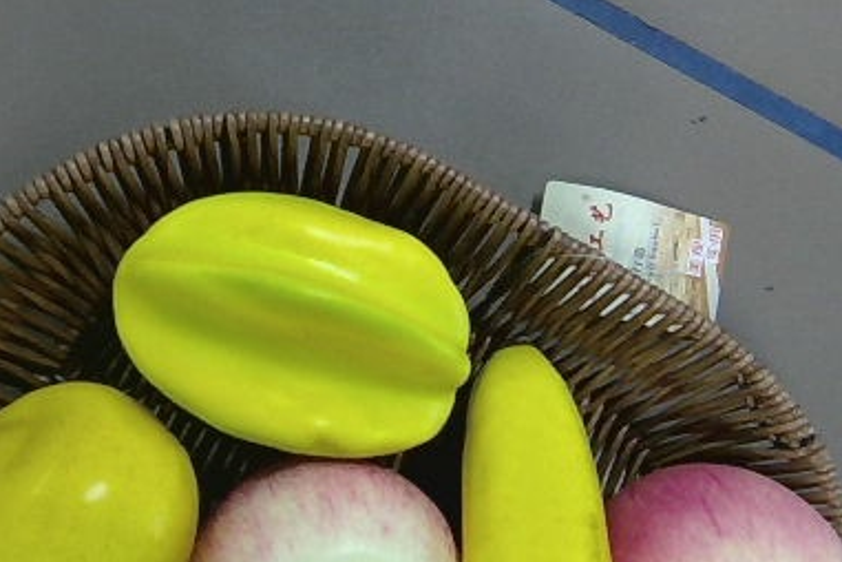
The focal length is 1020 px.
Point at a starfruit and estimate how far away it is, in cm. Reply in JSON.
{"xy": [292, 319], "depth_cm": 27.3}
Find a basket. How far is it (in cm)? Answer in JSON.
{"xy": [12, 315], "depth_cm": 30.7}
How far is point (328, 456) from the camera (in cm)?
29.2
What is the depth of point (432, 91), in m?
0.353
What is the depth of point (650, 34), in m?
0.366
